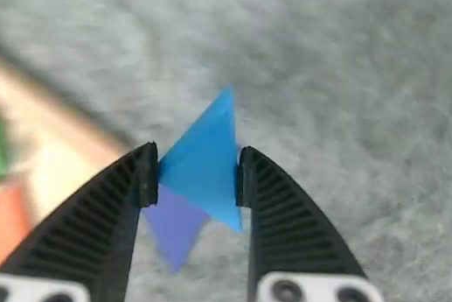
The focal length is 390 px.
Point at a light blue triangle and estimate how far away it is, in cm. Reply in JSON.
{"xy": [200, 158], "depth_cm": 12.0}
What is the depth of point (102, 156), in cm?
15.6
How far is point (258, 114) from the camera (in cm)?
16.1
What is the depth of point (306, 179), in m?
0.172
